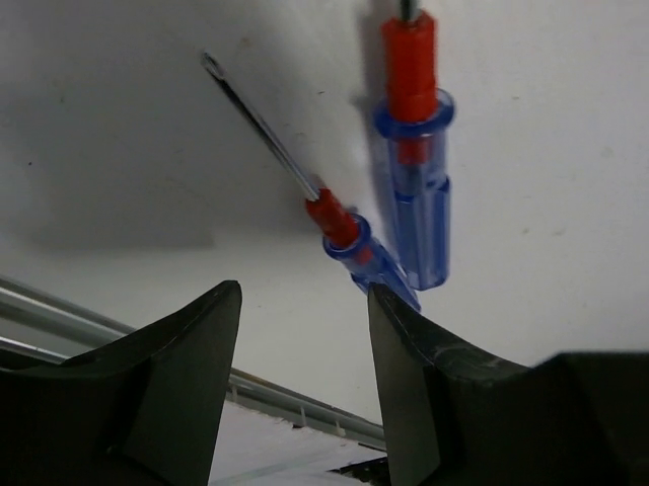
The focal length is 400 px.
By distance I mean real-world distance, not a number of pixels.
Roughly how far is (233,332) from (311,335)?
4.28 inches

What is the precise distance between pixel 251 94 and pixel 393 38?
0.144 ft

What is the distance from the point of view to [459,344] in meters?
0.086

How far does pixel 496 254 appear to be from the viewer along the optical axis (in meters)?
0.203

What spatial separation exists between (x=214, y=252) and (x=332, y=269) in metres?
0.056

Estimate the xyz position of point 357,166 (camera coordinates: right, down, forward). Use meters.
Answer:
(0.015, -0.029, 0.145)

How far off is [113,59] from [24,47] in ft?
0.066

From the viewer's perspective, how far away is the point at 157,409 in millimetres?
75

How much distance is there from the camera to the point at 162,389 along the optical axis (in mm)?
77

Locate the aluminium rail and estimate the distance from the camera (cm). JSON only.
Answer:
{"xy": [61, 304], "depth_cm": 18.0}

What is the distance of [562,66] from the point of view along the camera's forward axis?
12.6cm

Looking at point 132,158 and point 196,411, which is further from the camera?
point 132,158

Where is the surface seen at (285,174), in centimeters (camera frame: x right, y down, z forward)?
(-1.1, -2.6, 14.3)

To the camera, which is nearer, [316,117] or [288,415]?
[316,117]

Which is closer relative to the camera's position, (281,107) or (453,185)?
(281,107)

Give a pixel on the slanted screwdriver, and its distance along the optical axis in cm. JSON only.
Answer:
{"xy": [350, 238], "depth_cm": 15.4}

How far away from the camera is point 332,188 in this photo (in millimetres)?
152

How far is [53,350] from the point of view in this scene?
0.201 m

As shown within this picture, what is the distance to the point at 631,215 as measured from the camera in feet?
0.640
